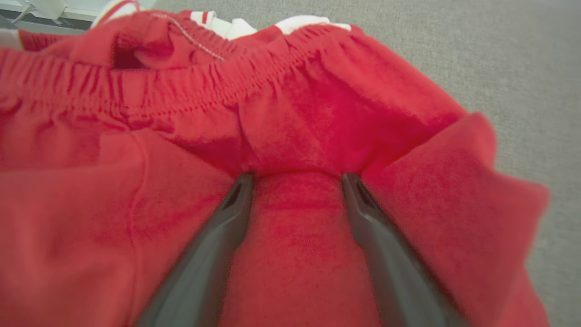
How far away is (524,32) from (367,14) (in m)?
0.103

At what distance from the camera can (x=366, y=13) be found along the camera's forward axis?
13.3 cm

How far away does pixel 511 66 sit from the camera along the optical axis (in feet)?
0.390

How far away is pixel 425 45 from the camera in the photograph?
0.405 ft

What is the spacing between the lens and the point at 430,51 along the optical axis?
0.122 m

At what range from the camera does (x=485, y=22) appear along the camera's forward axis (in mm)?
131

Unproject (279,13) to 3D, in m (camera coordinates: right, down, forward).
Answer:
(-0.007, -0.101, 0.136)

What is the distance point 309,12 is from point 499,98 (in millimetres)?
120

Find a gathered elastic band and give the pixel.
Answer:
[181,86]

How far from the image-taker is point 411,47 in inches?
4.84

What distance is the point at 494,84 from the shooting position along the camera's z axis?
0.376 ft

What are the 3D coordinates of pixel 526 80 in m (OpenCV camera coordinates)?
(0.135, -0.052, 0.116)

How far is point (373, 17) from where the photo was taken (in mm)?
131
